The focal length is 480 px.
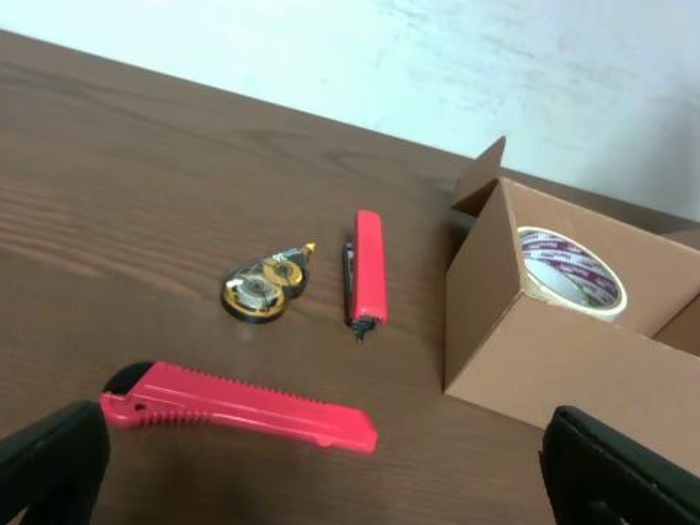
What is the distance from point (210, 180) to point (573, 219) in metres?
0.303

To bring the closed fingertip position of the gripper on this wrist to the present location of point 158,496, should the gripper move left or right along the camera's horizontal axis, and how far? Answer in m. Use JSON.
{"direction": "left", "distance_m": 0.083}

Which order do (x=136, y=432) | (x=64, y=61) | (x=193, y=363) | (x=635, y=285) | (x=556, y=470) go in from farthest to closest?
(x=64, y=61) > (x=635, y=285) > (x=193, y=363) > (x=136, y=432) > (x=556, y=470)

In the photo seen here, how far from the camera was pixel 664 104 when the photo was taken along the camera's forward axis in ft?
1.985

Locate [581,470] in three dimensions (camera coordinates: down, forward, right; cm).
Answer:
(3.6, 8.4, 4.0)

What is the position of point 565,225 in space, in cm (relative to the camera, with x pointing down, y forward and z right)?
(-2.9, 37.5, 16.6)

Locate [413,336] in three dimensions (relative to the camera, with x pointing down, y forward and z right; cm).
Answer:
(5.4, 35.1, 4.6)

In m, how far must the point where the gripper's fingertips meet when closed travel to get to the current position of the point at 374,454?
0.189

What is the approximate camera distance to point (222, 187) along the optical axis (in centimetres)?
41.7

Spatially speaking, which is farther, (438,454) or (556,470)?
(438,454)

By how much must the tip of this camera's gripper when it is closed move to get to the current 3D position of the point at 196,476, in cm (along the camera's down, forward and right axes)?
(7.1, 13.2, -6.9)

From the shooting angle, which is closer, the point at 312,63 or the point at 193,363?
the point at 193,363

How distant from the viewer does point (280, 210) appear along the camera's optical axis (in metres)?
0.417

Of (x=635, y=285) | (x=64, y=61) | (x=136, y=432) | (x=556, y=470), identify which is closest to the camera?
(x=556, y=470)

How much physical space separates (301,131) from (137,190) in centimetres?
22.4

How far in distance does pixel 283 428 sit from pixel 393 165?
374 millimetres

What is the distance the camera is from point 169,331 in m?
0.285

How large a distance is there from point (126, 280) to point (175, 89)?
1.037 ft

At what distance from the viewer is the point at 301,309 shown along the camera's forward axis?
33.4 cm

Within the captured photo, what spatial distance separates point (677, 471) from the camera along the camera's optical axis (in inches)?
2.76

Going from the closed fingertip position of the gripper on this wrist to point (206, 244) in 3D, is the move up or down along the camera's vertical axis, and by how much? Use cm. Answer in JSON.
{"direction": "up", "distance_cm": 4.8}

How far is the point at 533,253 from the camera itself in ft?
1.113

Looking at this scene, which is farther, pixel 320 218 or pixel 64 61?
pixel 64 61

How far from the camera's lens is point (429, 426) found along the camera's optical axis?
11.59 inches

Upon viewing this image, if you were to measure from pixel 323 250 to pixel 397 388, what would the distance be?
13.6cm

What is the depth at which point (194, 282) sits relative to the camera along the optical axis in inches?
12.68

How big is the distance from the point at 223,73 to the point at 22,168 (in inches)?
10.95
